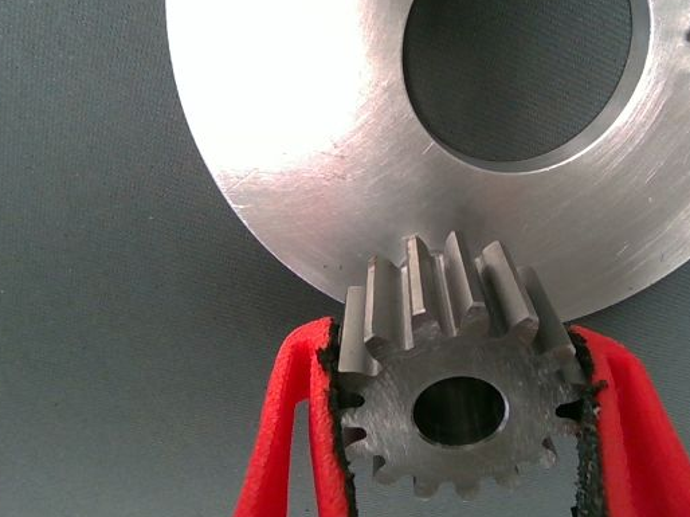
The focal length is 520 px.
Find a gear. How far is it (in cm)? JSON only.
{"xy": [458, 361], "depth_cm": 7.9}
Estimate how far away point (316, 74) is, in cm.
9.9
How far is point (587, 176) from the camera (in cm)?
11.3
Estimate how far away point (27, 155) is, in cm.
10.6
